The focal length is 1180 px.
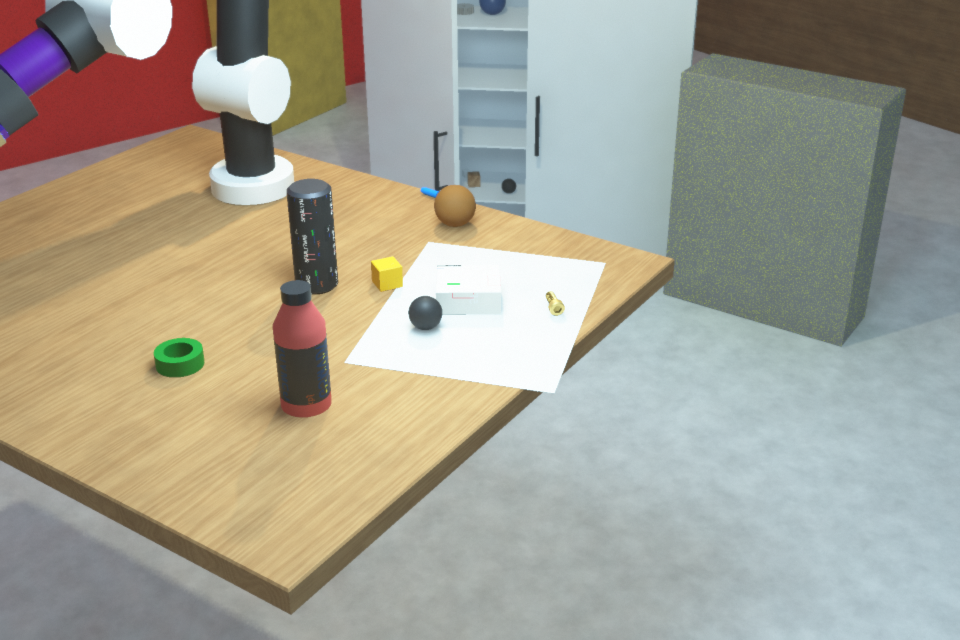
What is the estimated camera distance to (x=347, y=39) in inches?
168.59

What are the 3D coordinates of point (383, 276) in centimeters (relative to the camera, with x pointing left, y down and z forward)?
(11.7, -5.3, 144.0)

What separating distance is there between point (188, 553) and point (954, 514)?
1646mm

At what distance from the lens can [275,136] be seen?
392.4 cm

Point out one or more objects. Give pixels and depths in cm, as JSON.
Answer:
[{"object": "can", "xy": [313, 234], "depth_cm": 140.1}, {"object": "box", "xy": [469, 289], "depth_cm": 138.9}]

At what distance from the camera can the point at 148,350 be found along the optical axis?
1.335 metres

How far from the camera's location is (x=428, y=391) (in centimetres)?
126.0

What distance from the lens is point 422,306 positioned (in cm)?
134.6

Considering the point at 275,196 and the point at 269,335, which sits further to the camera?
the point at 275,196

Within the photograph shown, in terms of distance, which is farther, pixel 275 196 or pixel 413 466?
pixel 275 196

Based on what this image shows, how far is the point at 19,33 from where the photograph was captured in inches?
139.90

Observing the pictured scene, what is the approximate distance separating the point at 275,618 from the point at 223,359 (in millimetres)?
827

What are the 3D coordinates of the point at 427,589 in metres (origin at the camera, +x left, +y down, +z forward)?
(0.091, 0.469, 2.061)

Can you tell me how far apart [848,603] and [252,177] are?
1226 millimetres

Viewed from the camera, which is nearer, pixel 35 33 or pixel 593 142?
pixel 35 33

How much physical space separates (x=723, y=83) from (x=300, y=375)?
1716 millimetres

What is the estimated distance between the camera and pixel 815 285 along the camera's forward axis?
2.719m

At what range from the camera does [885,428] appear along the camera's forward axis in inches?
97.23
